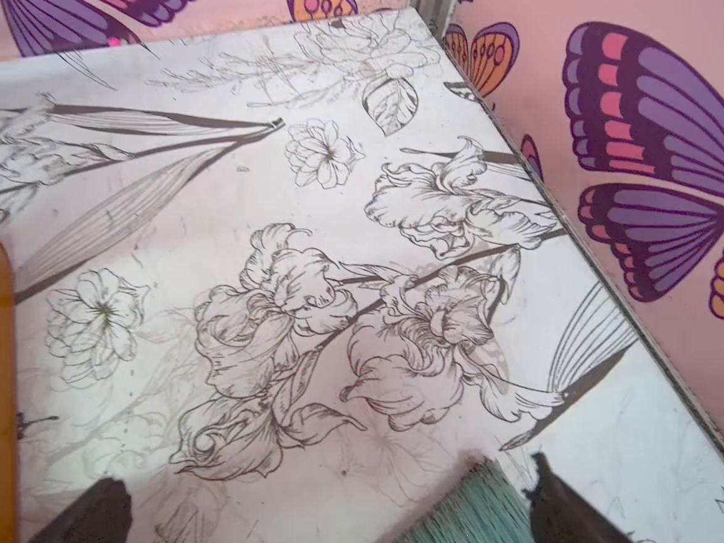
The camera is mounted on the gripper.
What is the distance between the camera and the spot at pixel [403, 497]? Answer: 20.1 centimetres
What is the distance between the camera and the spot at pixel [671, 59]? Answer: 25.8 centimetres
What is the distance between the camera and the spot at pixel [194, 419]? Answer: 20.5 centimetres
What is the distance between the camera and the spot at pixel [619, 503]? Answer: 21.0 centimetres
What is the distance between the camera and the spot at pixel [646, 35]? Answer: 26.8 centimetres
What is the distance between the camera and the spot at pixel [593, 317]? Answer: 26.1 centimetres
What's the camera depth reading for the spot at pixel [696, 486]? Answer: 21.8 centimetres
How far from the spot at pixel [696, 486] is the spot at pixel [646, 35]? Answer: 23.5 centimetres
